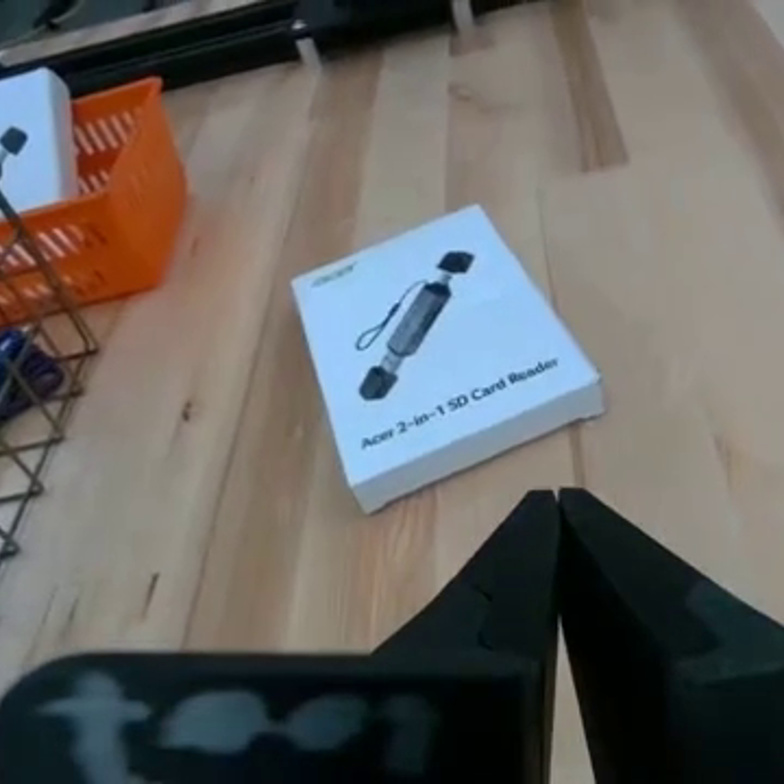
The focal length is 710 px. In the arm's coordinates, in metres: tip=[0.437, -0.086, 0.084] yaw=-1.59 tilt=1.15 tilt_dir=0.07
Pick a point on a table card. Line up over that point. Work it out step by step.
Table card: pixel (445, 347)
Spot straight below the gripper: (609, 725)
Offset right in the picture ~ -0.041 m
Offset up in the picture ~ 0.122 m
Picture right, in the arm's axes = (cos(yaw), sin(yaw)) = (cos(-1.59), sin(-1.59)) = (-0.019, -1.000)
Picture up, in the arm's axes = (-sin(yaw), cos(yaw)) = (1.000, -0.019)
Move = offset right * picture right + offset up * picture up = -0.041 * (-0.019, -1.000) + 0.122 * (1.000, -0.019) = (0.123, 0.039) m
New position = tip + move = (0.437, -0.086) + (0.123, 0.039) = (0.560, -0.047) m
Distance to move = sqrt(0.123**2 + 0.039**2) = 0.129 m
Lined up before moving (within 0.02 m)? 0.129 >= 0.02, so no
